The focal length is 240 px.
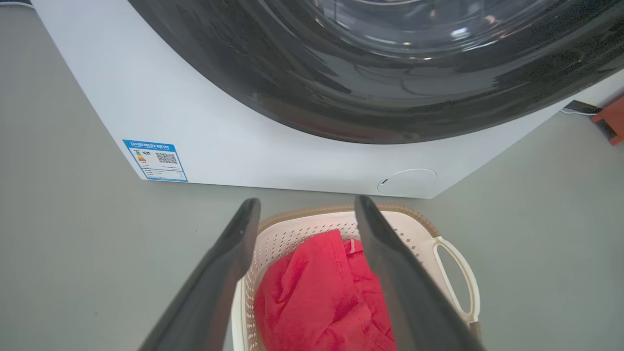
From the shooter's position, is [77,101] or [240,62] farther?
[77,101]

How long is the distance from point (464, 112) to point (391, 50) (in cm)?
10.4

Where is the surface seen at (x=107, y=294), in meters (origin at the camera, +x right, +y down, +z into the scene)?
(-0.297, 0.183, 0.333)

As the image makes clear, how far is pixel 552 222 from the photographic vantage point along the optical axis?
61.1 cm

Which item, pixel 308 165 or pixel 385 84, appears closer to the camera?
pixel 385 84

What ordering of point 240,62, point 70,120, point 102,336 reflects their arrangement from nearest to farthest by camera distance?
1. point 240,62
2. point 102,336
3. point 70,120

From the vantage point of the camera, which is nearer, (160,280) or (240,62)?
(240,62)

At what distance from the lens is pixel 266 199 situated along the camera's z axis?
451mm

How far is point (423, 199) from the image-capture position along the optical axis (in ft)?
1.79

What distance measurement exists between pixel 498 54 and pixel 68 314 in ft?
1.98

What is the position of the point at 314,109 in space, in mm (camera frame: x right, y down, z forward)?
(4, -63, 250)

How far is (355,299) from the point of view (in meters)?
0.32

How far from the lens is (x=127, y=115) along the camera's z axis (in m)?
0.29

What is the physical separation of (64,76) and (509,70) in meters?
0.80

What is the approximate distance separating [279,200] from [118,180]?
29.1 centimetres

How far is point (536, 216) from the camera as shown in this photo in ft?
1.99

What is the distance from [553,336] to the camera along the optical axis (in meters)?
0.44

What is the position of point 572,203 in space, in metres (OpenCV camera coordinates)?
(0.785, 0.101, 0.673)

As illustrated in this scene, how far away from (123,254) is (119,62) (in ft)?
0.97

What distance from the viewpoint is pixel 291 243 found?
0.36 meters

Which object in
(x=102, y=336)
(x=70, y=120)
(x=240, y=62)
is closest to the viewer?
(x=240, y=62)

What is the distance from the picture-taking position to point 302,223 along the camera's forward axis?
0.34 m

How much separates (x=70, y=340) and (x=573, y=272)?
99.6 cm
